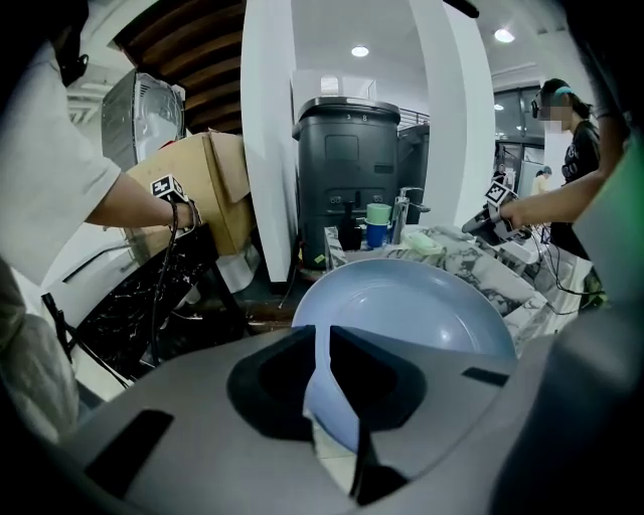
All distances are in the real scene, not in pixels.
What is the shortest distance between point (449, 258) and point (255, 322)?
0.944 meters

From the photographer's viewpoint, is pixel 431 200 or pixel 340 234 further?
pixel 431 200

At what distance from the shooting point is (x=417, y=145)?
0.752 metres

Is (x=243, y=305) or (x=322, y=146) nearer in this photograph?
(x=322, y=146)

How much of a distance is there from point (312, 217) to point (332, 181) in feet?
0.704

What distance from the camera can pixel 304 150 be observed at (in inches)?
25.86

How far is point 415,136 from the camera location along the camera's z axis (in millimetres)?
740

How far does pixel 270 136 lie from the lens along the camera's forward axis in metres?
0.584

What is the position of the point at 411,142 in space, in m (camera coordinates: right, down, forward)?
(0.593, -0.750, 0.782)

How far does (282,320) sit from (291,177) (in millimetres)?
1084

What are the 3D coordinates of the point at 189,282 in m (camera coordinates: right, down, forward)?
(-0.400, 0.082, 0.371)

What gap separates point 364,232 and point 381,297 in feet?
1.013

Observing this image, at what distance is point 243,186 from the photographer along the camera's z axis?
54.9 centimetres

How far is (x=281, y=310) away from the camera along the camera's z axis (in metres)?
0.831

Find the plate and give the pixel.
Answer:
(413, 312)

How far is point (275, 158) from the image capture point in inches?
27.56

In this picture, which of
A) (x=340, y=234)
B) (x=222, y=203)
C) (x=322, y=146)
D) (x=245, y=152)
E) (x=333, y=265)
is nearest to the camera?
(x=333, y=265)

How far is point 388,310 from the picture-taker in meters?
0.195
